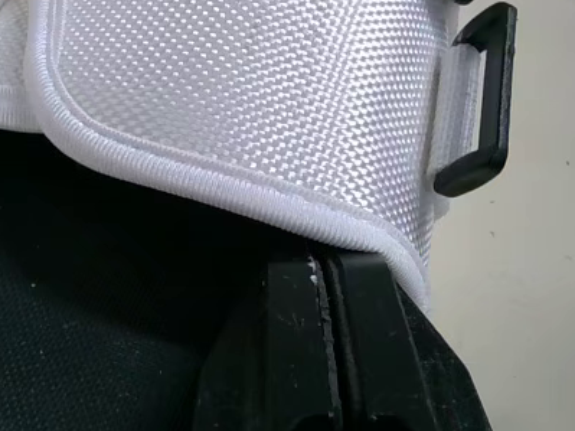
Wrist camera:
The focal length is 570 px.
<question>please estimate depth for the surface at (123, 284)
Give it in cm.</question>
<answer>The camera is 9.5 cm from the surface at (123, 284).</answer>
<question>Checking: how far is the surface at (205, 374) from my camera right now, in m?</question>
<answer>0.069 m, roughly.</answer>
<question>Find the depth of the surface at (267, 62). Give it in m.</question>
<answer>0.086 m from the camera.</answer>
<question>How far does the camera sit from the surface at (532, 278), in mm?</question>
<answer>Maybe 140 mm.</answer>
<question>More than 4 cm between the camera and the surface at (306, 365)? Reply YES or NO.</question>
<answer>YES</answer>
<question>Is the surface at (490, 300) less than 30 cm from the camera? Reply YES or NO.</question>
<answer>YES</answer>
